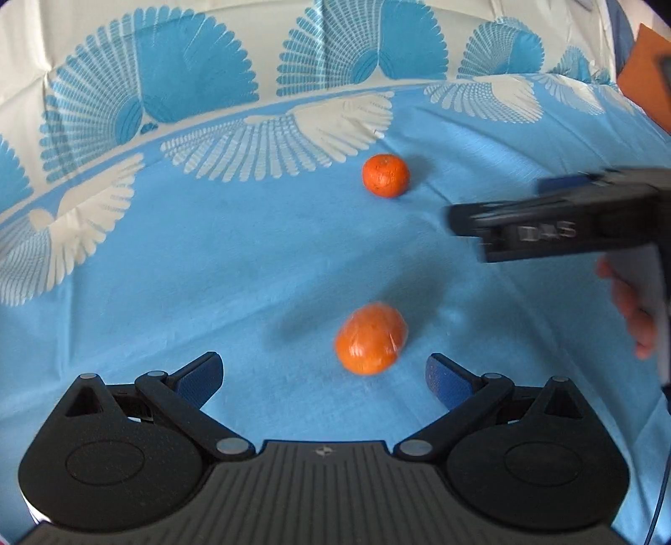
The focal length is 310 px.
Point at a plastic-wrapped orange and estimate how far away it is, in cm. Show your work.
Pixel: (369, 341)
Edges: (353, 372), (388, 305)
Span in pixels = sqrt((388 - 353)^2 + (372 - 305)^2) = 76 px
Real span ≈ 3.9 cm
Distance from the camera = focal length * real span / span in pixels = 310 * 3.9 / 76 = 15.9 cm
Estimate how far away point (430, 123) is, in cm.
30.5
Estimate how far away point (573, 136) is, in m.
0.309
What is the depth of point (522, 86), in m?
0.377
